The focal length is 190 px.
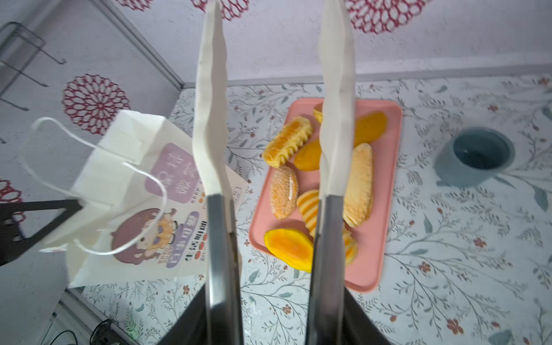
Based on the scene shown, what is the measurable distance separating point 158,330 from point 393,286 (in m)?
0.502

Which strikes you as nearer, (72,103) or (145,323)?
(145,323)

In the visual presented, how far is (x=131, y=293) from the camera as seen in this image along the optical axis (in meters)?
0.497

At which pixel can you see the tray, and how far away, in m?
(388,167), 0.396 m

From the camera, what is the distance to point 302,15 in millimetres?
454

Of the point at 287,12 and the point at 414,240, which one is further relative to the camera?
the point at 287,12

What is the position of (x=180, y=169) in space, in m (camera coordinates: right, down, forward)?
(-0.152, 0.002, 0.311)

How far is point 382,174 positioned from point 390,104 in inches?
6.41

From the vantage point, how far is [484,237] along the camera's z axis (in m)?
0.310

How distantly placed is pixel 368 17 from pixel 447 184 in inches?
14.17

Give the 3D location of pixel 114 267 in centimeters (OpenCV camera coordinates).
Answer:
(-20.7, 12.2, 25.0)

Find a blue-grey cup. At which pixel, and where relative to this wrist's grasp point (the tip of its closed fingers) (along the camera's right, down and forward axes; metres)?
(478, 155), offset (0.352, -0.070, 0.237)

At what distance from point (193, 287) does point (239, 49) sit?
0.621 meters

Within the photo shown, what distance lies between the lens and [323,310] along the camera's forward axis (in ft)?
0.188

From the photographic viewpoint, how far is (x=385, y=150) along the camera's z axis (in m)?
0.411

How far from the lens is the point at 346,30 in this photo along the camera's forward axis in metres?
0.075

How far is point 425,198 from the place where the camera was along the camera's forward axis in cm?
35.8

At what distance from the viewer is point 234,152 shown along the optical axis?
55.6 centimetres

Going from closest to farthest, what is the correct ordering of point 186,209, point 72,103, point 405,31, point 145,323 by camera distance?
point 186,209 < point 405,31 < point 145,323 < point 72,103
